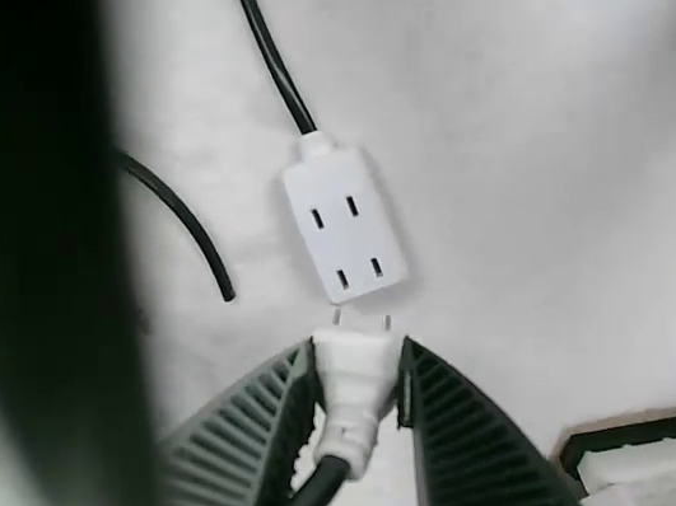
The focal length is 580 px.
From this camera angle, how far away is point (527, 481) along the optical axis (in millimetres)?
88

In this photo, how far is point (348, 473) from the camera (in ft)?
0.357

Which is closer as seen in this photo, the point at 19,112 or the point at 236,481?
the point at 236,481

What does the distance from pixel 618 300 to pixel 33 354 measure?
8.95 inches

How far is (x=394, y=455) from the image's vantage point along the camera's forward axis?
0.252 m

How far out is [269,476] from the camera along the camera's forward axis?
94mm

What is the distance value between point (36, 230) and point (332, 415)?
5.79 inches

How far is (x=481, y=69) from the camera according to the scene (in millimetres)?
180

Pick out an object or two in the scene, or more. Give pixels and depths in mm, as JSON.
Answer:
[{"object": "white two-prong plug", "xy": [353, 380], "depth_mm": 124}, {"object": "white outlet socket", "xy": [344, 230], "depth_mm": 193}]

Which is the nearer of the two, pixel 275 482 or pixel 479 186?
pixel 275 482

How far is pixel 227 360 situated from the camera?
23.4 cm

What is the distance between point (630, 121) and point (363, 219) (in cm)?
9.2

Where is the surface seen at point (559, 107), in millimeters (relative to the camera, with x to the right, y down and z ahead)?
(71, -47, 184)

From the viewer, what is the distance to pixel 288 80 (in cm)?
17.8

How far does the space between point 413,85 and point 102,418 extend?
18.6 cm

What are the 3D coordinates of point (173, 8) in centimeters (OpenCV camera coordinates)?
(-5.0, -7.5, 17.7)

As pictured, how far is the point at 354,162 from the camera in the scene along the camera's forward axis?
187 mm
